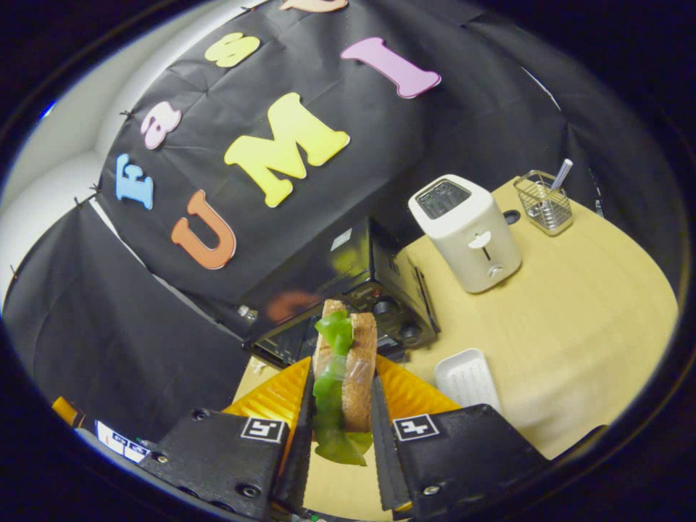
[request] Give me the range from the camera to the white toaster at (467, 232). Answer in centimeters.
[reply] 29.6
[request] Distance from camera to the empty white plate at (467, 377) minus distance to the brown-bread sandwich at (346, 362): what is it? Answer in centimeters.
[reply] 15.0
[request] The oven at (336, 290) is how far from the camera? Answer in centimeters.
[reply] 31.5
